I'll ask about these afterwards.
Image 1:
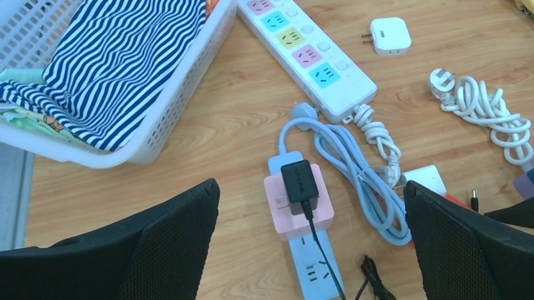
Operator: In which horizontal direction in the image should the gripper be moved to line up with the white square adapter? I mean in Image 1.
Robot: right
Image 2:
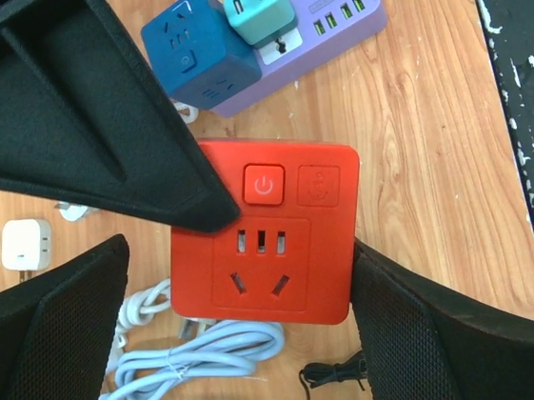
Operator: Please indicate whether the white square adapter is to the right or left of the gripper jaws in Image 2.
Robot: left
